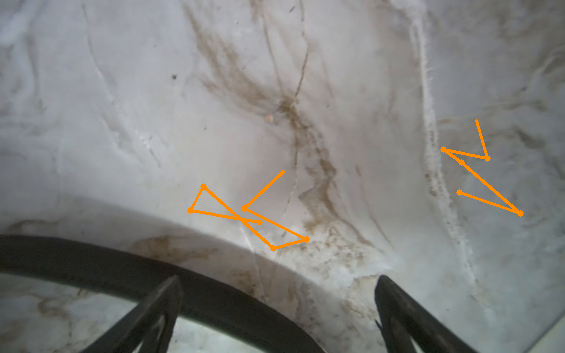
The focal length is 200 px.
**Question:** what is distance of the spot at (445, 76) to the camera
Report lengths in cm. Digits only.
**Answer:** 12.9

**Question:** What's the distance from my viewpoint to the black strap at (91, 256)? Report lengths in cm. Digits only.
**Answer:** 12.8

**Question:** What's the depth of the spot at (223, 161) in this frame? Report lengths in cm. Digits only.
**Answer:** 13.0

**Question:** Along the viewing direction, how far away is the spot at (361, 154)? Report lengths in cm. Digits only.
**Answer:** 13.2

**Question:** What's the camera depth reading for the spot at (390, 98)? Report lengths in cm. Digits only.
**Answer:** 13.0

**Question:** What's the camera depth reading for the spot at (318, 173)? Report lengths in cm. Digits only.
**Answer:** 13.2

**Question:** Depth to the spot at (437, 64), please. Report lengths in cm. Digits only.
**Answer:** 12.9

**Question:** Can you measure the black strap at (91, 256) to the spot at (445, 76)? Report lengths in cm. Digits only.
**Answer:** 25.6

